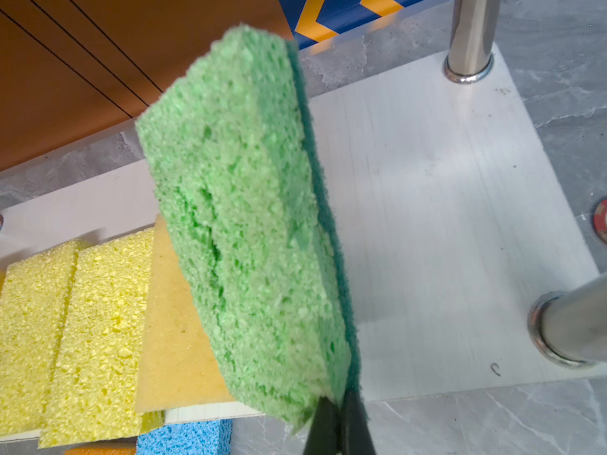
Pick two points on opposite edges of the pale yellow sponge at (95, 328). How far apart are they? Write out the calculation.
Real size ≈ 12.3 cm
Endpoints: (91, 247), (101, 439)
Size in the image = √((101 − 91)² + (439 − 247)²) = 192 px
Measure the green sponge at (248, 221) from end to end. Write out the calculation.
Real size ≈ 10.8 cm
Endpoints: (206, 55), (301, 424)
Size in the image = √((301 − 206)² + (424 − 55)²) = 381 px
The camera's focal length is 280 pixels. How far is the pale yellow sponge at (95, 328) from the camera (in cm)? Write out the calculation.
Depth = focal length × real size ÷ size in the image = 280 × 12.3 ÷ 192 = 17.9 cm
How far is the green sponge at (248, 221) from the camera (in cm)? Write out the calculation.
Depth = focal length × real size ÷ size in the image = 280 × 10.8 ÷ 381 = 7.9 cm
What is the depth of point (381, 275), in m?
0.16
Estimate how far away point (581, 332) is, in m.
0.10
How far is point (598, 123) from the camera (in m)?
0.22
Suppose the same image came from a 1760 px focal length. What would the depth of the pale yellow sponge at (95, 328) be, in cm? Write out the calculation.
Depth = focal length × real size ÷ size in the image = 1760 × 12.3 ÷ 192 = 112.8 cm
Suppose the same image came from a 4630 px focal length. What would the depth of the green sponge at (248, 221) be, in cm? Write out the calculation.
Depth = focal length × real size ÷ size in the image = 4630 × 10.8 ÷ 381 = 131.2 cm
